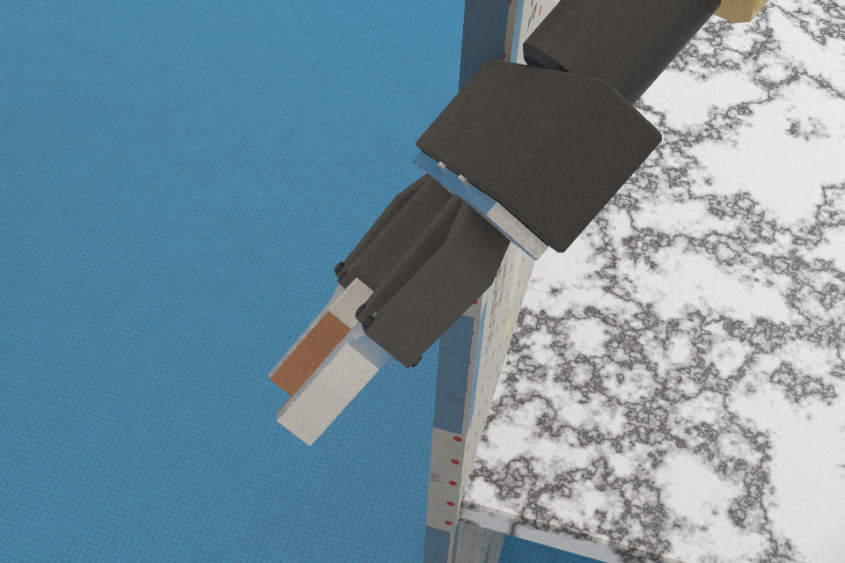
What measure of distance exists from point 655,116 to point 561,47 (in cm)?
64.3

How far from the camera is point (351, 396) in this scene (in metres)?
0.39

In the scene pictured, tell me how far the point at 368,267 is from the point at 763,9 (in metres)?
0.79

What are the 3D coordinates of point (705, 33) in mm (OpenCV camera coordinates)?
(255, -223, 1079)

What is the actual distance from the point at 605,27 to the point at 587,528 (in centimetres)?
45.6

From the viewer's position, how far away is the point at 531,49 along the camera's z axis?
1.303 ft

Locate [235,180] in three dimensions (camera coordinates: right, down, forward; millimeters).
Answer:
(-336, -181, 2153)

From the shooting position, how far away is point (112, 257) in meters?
2.03

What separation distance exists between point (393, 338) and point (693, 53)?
2.522 ft

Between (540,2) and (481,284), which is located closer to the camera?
(481,284)

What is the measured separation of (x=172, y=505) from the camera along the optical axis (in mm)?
1749

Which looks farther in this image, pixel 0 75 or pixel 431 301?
pixel 0 75

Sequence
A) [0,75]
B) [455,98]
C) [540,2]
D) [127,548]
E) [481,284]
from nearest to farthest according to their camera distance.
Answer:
[481,284]
[455,98]
[540,2]
[127,548]
[0,75]

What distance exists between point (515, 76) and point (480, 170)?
5.8 cm

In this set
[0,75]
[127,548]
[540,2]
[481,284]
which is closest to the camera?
[481,284]

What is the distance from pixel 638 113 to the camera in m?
0.34

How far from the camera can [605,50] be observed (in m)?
0.39

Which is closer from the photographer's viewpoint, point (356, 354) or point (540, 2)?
point (356, 354)

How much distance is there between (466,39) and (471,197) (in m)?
0.12

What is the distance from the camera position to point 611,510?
2.554 ft

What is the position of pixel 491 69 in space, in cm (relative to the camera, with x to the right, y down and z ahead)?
(2.6, -8.0, 45.1)

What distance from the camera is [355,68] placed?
7.710 feet

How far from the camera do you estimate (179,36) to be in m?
2.39
